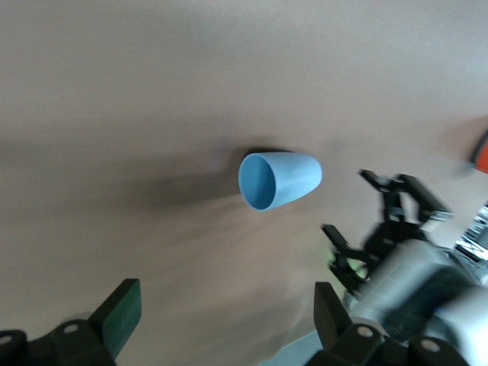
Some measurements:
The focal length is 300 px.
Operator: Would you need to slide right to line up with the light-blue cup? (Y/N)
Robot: Y
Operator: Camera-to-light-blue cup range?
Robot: approx. 15.2 inches
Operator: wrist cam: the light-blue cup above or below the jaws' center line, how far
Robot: up 1.9 inches
